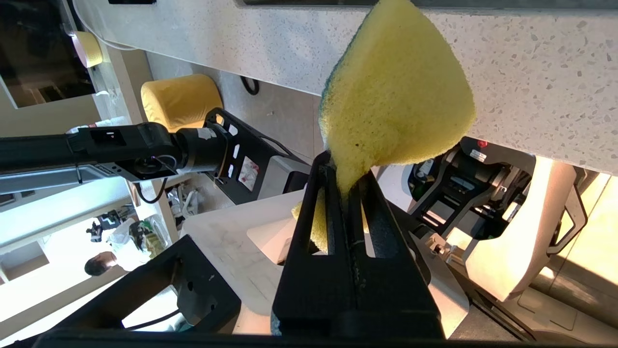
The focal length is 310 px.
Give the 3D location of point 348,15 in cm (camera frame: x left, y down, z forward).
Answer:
(-4.1, -16.5, 32.1)

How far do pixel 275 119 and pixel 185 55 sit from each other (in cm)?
135.8

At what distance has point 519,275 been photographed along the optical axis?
3.056 ft

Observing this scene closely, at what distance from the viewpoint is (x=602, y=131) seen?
207mm

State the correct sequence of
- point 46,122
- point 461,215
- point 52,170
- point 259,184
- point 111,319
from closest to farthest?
point 111,319
point 52,170
point 259,184
point 461,215
point 46,122

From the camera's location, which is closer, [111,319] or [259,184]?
[111,319]

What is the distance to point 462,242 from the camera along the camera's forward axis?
3.749 ft

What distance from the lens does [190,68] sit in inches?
97.72

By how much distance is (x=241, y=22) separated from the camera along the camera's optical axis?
453 millimetres

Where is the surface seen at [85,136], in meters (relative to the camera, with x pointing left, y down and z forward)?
(0.323, -0.056, 0.447)

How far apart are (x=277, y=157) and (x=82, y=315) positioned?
0.35 metres

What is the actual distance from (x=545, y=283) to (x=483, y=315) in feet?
3.35

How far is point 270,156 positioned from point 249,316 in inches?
13.66

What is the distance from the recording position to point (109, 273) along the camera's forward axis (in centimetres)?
345.0

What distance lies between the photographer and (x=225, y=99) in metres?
2.35

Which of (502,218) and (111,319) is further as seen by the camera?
(502,218)

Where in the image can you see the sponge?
(396, 96)

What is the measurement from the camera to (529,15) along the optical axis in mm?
216
